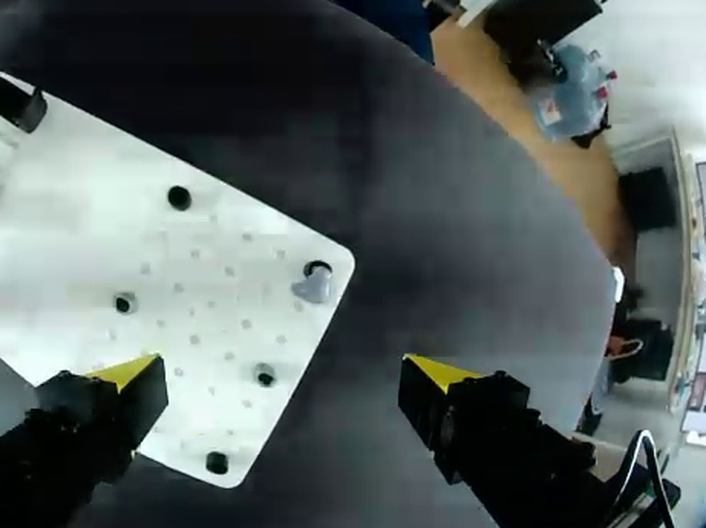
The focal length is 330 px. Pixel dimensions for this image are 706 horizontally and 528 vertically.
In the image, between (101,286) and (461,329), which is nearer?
(101,286)

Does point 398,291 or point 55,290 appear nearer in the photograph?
point 55,290

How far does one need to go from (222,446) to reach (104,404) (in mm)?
115

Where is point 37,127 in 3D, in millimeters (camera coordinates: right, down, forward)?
(-184, -82, 110)

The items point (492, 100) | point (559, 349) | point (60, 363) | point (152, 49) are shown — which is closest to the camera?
point (60, 363)

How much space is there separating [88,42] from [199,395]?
24.7cm

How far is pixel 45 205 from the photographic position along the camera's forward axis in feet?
0.378

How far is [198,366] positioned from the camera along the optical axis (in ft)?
0.483

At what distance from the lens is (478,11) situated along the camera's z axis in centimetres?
122.0

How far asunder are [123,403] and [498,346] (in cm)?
24.7

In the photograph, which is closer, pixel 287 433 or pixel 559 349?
pixel 287 433

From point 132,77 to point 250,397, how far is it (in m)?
0.206

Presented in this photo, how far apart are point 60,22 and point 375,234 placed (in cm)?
29.2

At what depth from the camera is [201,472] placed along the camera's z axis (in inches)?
5.64

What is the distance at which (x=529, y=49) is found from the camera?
131.3cm

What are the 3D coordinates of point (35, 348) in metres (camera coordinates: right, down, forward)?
(-0.170, 0.051, 0.110)

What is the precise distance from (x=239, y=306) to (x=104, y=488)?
0.520 ft

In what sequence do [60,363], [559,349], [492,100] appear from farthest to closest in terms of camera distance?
[492,100] > [559,349] > [60,363]

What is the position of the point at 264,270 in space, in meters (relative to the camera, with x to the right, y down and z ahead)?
(-0.046, 0.003, 0.163)

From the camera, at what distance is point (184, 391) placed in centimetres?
14.4

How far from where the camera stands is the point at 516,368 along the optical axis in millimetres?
245

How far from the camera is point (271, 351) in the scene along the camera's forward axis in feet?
0.534

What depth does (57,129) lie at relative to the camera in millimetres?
117
